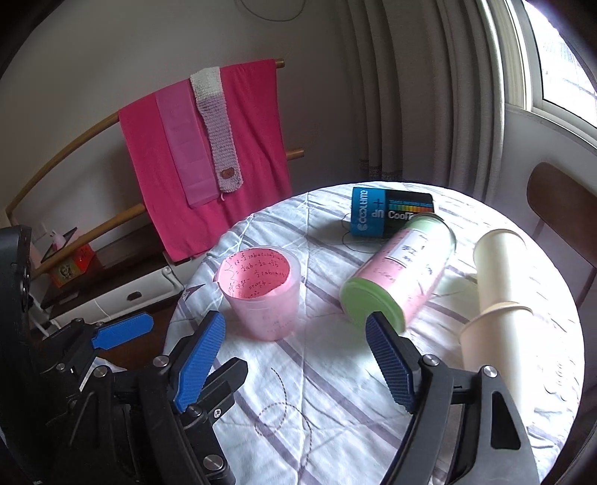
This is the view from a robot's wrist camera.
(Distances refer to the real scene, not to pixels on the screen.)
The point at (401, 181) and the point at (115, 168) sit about 1591 mm from each other.
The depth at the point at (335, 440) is 125 mm.
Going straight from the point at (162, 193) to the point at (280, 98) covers 796 mm.
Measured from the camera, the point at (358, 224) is 274 mm away.
